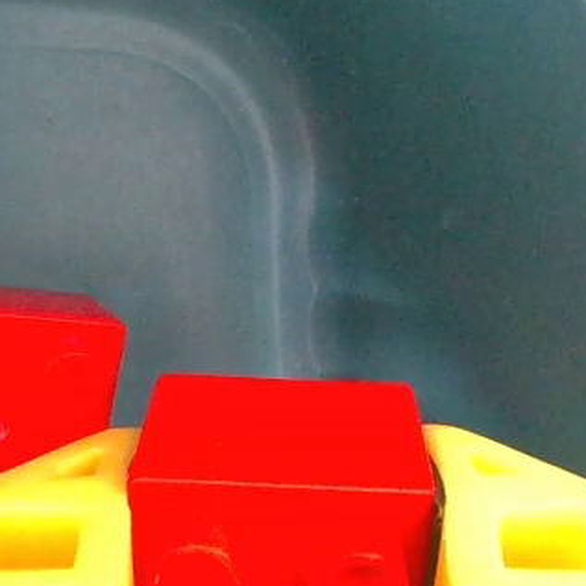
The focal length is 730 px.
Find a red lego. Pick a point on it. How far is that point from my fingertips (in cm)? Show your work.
Where the fingertips would meet: at (281, 470), depth ≈ 9.4 cm
Red lego: at (281, 468), depth ≈ 7.2 cm
Forward = object depth - fingertip depth = 7.2 - 9.4 = -2.2 cm
Right of the fingertips ≈ 0.0 cm
Down from the fingertips ≈ -0.8 cm
Straight-line distance = √(forward² + right² + down²) = √((-2.2)² + 0.0² + (-0.8)²) = 2.3 cm
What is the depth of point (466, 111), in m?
0.10
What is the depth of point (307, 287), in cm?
13.6
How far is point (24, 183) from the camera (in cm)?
11.4
